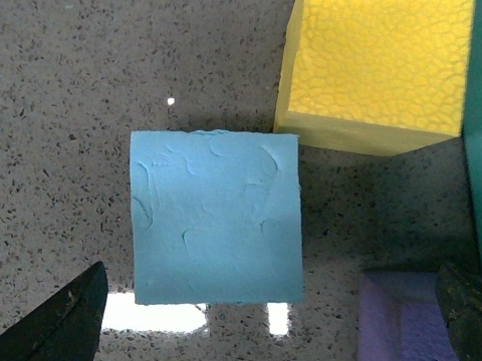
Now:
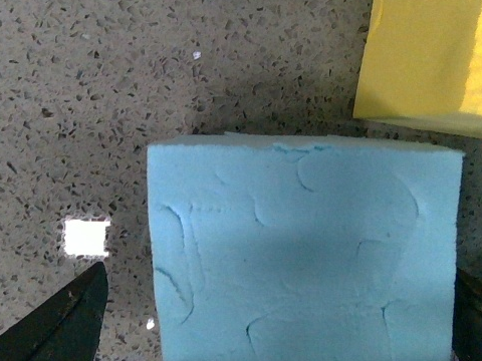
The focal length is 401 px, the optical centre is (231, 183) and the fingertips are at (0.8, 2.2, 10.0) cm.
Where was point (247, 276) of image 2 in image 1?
[182, 203]
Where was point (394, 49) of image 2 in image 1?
[281, 91]
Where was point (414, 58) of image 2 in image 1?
[284, 92]
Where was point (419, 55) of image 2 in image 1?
[285, 90]
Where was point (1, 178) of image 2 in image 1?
[38, 180]
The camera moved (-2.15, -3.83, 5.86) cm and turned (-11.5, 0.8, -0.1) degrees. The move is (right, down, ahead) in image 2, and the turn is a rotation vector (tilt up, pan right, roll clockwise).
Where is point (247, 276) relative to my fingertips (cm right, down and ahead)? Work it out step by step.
Match in image 1: (182, 203)
Lens distortion: small
Without the rotation = (182, 203) rotated by (11.5, -0.8, 0.1) degrees = (176, 122)
Disparity in y = 122 - 276 = -154 px
Pixels from centre = 122 - 183 = -61 px
Depth = (focal length · move down - pixels from centre · move ahead) / disparity = (401 · (-3.83) - (-61) · 5.86) / (-154) = (-1535.83 - (-357.46)) / (-154) = -1178.37 / (-154) = 7.7 cm
Right of the camera = (x - centre x) · depth / focal length = (247 - 231) · 7.7 / 401 = 0.3 cm
Down from the camera = (y - centre y) · depth / focal length = (276 - 183) · 7.7 / 401 = 1.8 cm
Offset = (right, down, depth) - fingertips = (0.3, 1.8, 7.7) - (0.8, 2.2, 10.0) = (-0.5, -0.4, -2.3) cm
Is that point where the fingertips would close? maybe
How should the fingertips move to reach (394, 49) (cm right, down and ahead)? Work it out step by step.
Match in image 1: (281, 91)
Lens distortion: small
Without the rotation = (281, 91) rotated by (11.5, -0.8, 0.1) degrees = (279, 1)
Disparity in x = 279 - 394 = -115 px
Pixels from centre = 279 - 231 = 48 px
Depth = (focal length · move right - pixels from centre · move ahead) / disparity = (401 · (-2.15) - 48 · 5.86) / (-115) = (-862.15 - 281.28) / (-115) = -1143.43 / (-115) = 9.9 cm
Right of the camera = (x - centre x) · depth / focal length = (394 - 231) · 9.9 / 401 = 4.0 cm
Down from the camera = (y - centre y) · depth / focal length = (49 - 183) · 9.9 / 401 = -3.3 cm
Offset = (right, down, depth) - fingertips = (4.0, -3.3, 9.9) - (0.8, 2.2, 10.0) = (3.2, -5.5, -0.1) cm
Is that point where the fingertips would close? no
